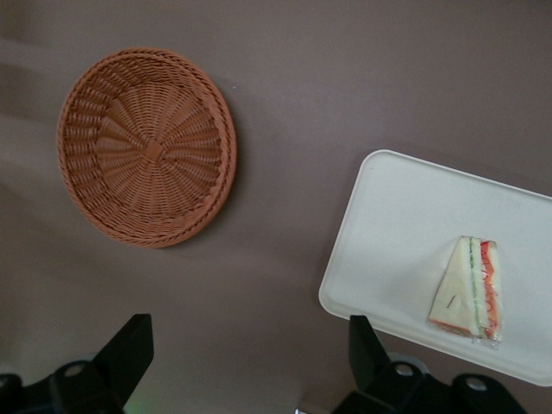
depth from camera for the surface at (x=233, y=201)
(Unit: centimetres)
~53.7 centimetres
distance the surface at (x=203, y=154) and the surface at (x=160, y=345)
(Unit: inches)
~13.6 inches
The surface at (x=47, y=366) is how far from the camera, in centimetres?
~63.7 centimetres
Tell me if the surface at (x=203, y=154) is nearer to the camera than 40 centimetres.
No
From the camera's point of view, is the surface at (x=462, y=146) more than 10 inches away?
Yes
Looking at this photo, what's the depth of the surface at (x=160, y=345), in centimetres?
~59.2 centimetres
